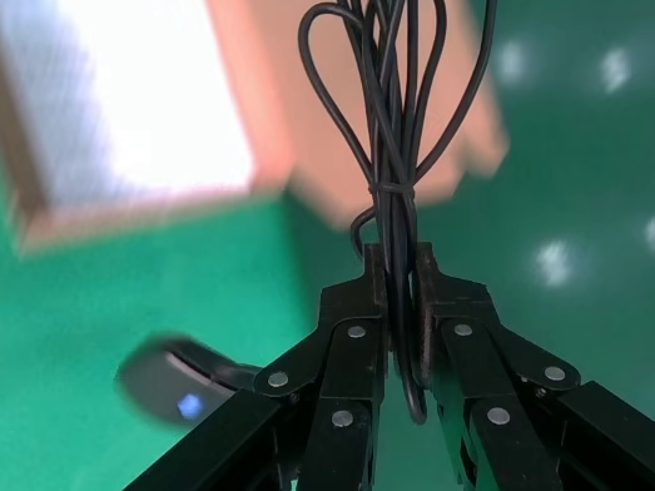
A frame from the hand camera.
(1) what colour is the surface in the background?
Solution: bright green
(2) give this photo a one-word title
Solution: cable
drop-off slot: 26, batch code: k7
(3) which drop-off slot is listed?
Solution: slot 26
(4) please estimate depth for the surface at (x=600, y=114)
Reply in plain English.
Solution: 67.2 centimetres, roughly.
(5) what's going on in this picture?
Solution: a black gripper is pinching a bundled-up cord, with an open cardboard box and a dark object with a blue light blurred behind it.
